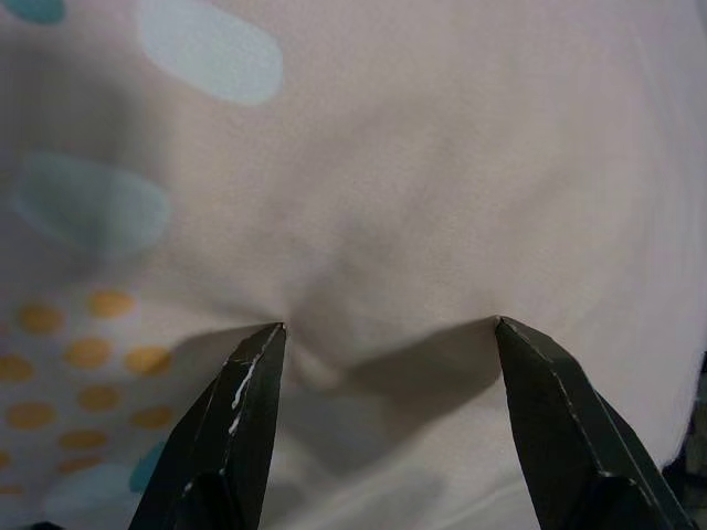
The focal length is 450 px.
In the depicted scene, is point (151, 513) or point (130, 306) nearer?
point (151, 513)

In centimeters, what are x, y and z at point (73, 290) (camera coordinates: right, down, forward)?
(-5.1, 0.5, 8.0)

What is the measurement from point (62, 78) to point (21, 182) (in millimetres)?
25

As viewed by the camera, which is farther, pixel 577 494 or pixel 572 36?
pixel 572 36

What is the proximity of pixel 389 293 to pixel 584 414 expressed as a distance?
0.046 meters

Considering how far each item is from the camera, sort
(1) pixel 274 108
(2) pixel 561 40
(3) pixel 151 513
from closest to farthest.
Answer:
(3) pixel 151 513 < (1) pixel 274 108 < (2) pixel 561 40

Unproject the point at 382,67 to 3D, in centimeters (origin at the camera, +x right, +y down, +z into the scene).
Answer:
(0.5, -4.1, 9.1)

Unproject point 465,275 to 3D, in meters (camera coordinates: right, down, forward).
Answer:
(0.026, 0.002, 0.106)

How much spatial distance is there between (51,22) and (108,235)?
0.110ft

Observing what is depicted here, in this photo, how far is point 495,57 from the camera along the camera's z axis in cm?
10.3

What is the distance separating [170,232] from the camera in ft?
0.263

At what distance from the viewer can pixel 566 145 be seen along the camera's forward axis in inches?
4.26

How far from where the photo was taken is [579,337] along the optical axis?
0.129m

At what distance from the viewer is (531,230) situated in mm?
110

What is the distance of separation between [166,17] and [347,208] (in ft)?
0.152

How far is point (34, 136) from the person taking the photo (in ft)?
0.236

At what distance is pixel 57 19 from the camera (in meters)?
0.067

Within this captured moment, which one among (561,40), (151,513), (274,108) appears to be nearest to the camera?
(151,513)

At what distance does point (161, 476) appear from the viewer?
0.223 feet

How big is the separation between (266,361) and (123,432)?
0.037m

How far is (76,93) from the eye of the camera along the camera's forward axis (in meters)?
0.067

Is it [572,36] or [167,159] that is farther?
[572,36]
